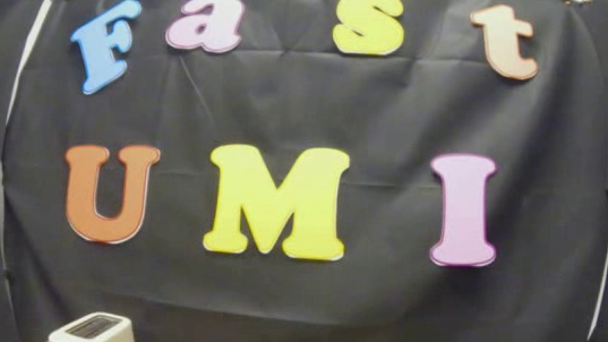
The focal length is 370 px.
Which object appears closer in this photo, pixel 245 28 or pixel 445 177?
pixel 445 177

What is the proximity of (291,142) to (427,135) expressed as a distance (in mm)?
357

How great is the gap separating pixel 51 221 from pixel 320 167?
33.85 inches

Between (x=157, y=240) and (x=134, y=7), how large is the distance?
938mm

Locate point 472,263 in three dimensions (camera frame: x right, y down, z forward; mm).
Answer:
(424, 251, 820)

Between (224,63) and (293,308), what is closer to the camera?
(293,308)

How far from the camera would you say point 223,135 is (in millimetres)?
986

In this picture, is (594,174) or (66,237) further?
(66,237)

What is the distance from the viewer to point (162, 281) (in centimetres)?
90.5

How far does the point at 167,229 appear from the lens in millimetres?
935

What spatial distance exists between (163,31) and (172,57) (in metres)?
0.14

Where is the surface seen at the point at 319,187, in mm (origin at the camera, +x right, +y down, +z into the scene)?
(40, 47, 931)

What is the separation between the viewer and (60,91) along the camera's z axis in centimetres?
103.5

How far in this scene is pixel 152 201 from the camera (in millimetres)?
954

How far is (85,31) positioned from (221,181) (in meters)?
0.89

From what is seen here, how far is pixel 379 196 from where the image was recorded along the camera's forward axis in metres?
0.90

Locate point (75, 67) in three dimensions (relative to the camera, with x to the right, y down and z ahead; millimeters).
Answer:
(-795, -444, 1052)

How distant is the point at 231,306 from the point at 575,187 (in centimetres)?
101.7

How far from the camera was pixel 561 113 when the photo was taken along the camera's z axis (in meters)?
0.87

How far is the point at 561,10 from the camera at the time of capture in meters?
0.92

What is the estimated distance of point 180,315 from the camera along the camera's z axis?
2.889 ft
